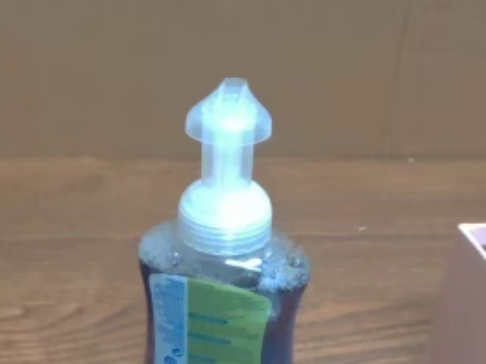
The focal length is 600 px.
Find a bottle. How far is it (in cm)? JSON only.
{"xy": [226, 270], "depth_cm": 26.1}
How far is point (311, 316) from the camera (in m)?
0.398
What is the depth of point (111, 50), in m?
0.556
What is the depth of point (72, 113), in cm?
58.3
